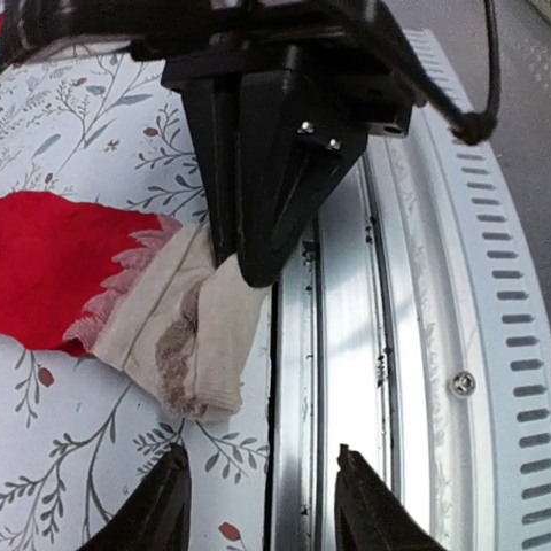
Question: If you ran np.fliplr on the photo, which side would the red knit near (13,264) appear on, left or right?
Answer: right

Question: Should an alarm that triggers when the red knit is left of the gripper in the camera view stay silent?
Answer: no

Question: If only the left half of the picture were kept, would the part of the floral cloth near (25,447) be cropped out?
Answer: no

